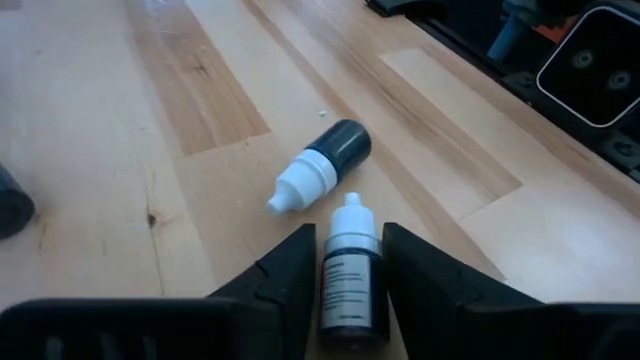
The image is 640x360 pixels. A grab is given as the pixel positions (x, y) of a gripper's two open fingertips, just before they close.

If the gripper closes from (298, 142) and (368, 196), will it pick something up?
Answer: Yes

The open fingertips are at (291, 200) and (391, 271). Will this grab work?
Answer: No

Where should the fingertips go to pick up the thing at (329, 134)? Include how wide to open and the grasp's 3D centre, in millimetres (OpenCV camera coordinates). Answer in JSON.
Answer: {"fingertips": [[240, 236], [372, 133]], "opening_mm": 75, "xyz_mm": [-2, -2, 126]}

